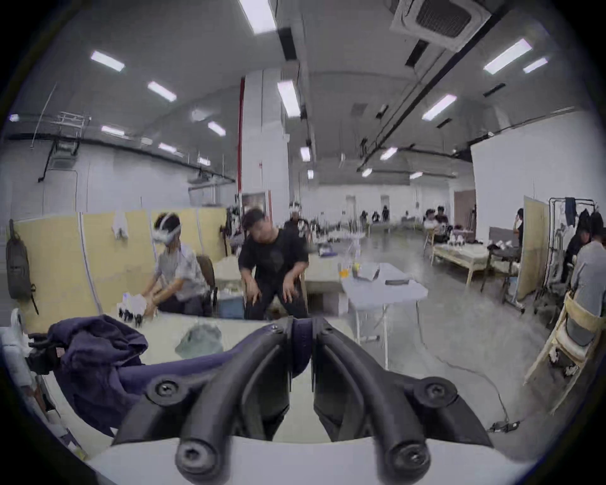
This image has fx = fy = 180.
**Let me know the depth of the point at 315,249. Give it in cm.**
roughly 325.0 centimetres

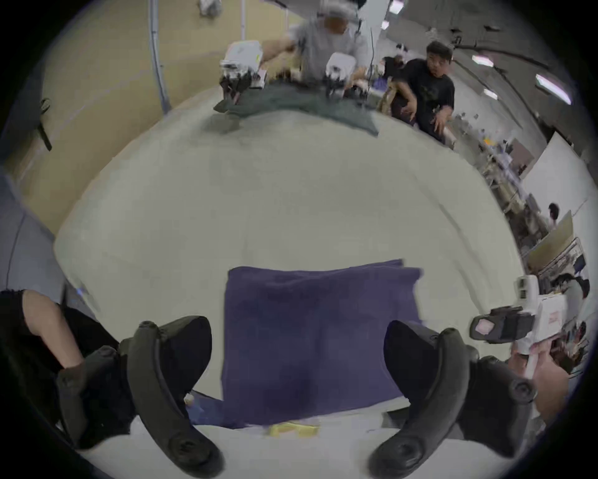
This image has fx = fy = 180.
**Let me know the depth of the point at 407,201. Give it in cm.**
roughly 44.4 centimetres

